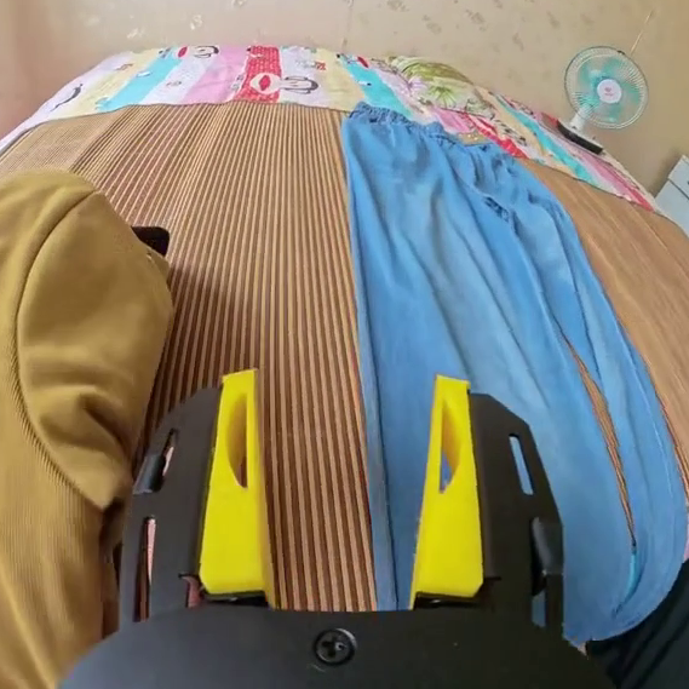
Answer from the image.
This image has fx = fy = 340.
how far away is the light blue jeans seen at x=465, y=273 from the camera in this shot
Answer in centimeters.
40.5
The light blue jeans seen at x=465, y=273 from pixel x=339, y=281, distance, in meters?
0.160
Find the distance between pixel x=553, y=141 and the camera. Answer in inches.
40.9
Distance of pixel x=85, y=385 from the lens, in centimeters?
13.2
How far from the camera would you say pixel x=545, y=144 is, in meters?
0.970
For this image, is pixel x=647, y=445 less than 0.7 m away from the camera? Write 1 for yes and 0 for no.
1
